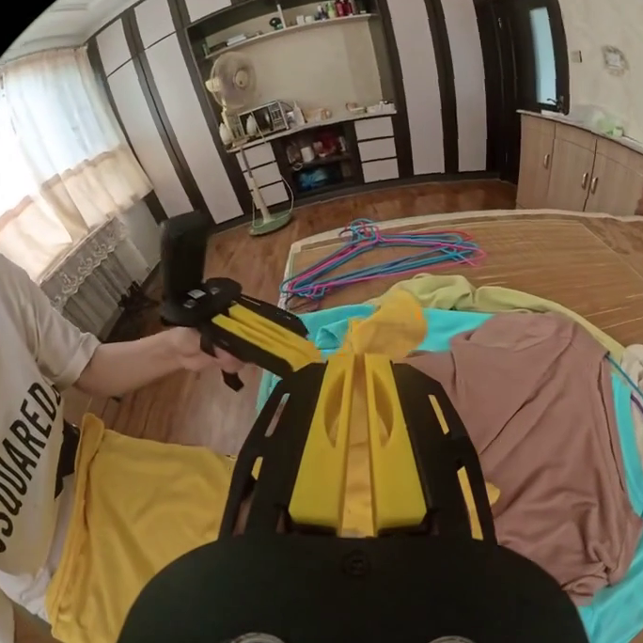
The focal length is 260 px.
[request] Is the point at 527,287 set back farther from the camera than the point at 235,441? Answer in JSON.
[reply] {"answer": false}
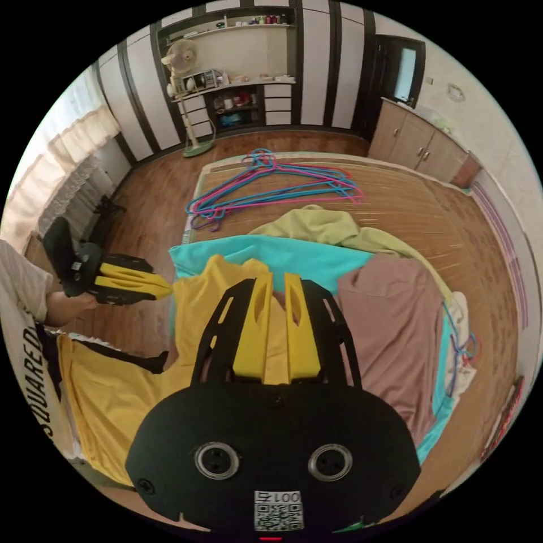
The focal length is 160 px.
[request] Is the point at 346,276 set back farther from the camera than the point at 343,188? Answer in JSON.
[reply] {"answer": false}
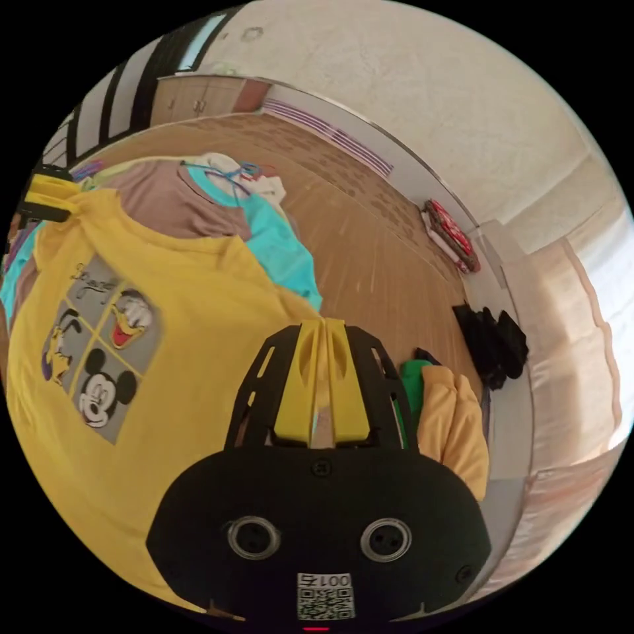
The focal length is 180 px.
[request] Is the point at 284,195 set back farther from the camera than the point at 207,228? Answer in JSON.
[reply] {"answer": true}
